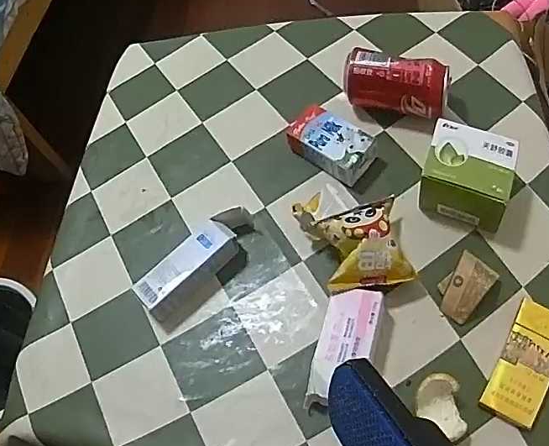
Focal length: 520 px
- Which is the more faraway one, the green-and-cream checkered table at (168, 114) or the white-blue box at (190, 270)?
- The green-and-cream checkered table
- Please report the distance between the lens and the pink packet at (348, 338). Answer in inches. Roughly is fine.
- 17 inches
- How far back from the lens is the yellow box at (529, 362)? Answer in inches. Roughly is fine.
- 16 inches
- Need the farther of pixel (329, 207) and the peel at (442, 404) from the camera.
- Pixel (329, 207)
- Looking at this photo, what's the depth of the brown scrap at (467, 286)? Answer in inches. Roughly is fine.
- 17 inches
